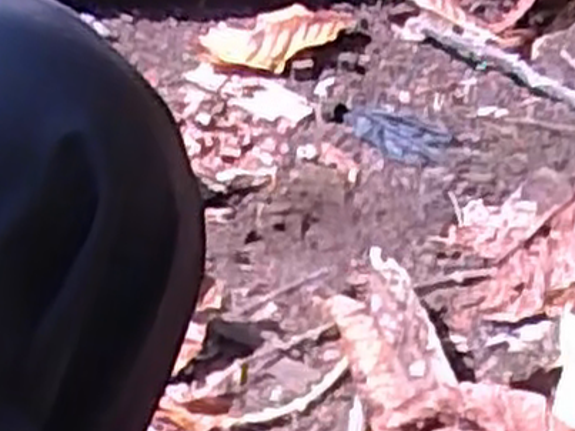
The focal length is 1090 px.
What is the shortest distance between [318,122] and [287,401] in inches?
13.14

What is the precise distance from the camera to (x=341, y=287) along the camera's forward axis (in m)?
0.871

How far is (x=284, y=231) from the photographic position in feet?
3.053

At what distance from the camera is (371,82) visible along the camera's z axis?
3.590 feet

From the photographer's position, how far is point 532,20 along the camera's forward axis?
3.720 feet

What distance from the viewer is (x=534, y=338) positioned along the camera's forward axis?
31.86 inches

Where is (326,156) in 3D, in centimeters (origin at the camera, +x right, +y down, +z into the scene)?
(3.6, -5.4, 99.9)

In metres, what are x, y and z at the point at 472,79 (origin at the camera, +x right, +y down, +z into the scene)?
(0.181, -0.132, 1.058)

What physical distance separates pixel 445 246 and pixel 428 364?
16.8cm

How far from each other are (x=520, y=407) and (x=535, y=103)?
44.6cm

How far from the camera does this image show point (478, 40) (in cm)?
110.5

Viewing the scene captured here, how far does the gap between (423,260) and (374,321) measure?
0.361 ft

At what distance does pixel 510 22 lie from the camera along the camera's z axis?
113.5 centimetres

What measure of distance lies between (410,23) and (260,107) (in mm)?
187

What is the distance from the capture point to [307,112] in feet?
3.486

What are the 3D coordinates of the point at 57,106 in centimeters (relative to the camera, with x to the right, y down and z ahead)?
(-6.6, -3.2, 32.5)

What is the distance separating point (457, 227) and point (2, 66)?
1.957ft

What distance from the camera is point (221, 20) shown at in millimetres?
1196
